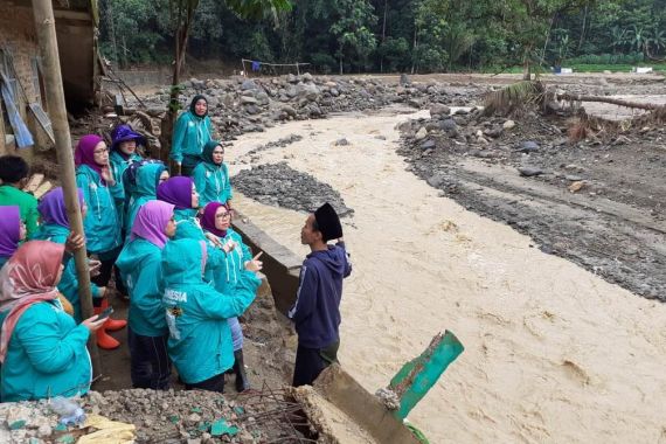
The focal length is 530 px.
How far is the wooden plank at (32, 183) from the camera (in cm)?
637.1
